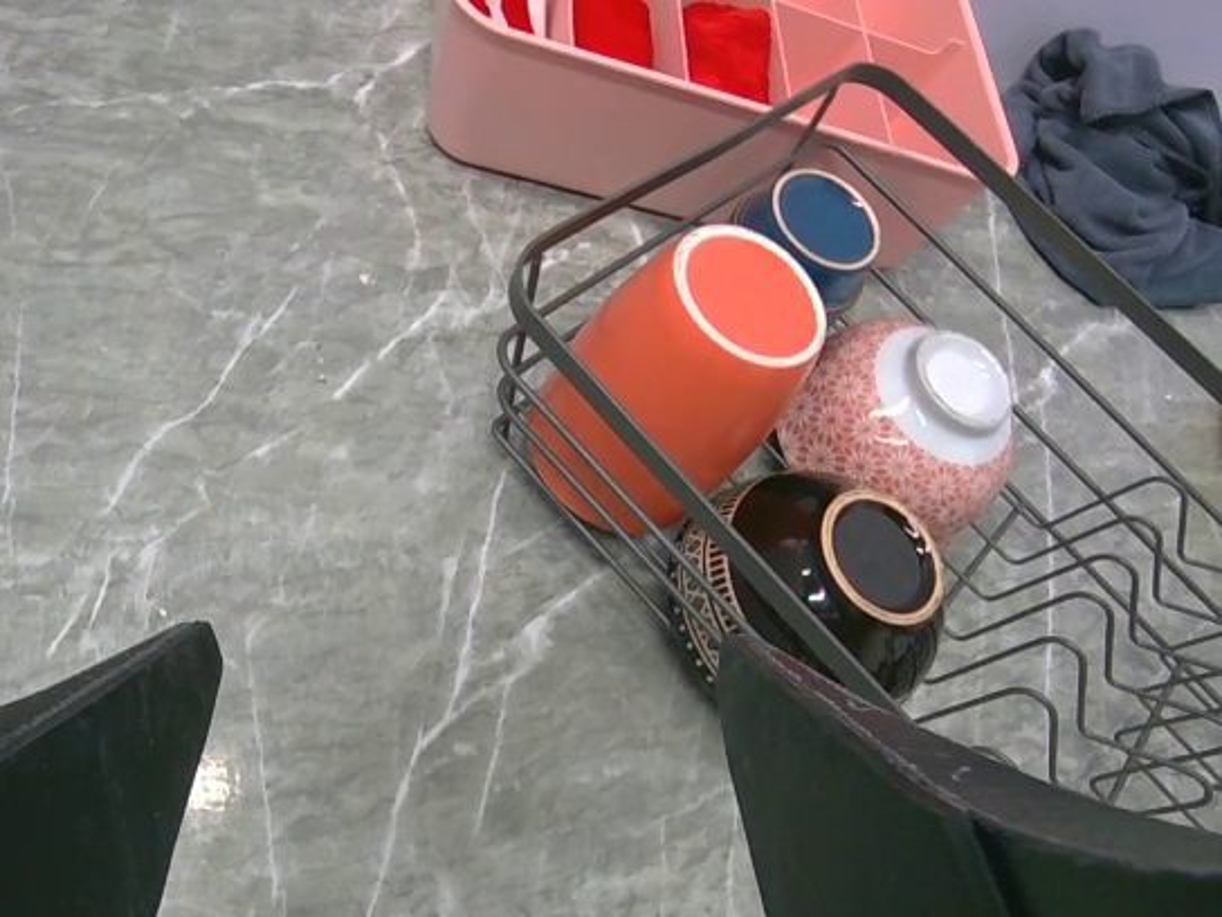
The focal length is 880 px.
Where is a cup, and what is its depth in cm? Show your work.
Location: (814, 214)
Endpoints: (775, 183), (865, 277)
Apparent span = √((865 − 775)² + (277 − 183)²) = 130 px
Real span ≈ 5.3 cm
Depth = focal length × real span ÷ apparent span = 880 × 5.3 ÷ 130 = 35.9 cm
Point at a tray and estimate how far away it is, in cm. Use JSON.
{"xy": [1119, 684], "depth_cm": 44.2}
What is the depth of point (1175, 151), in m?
0.58
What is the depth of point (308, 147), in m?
0.42
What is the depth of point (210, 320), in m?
0.37
